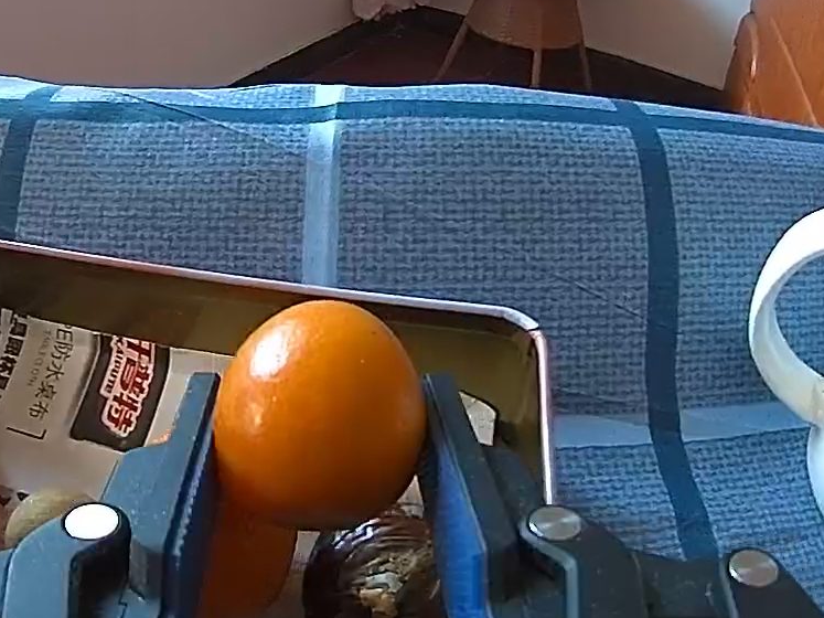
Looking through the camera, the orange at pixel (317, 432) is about 9 cm away.
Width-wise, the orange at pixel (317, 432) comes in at 3 cm.
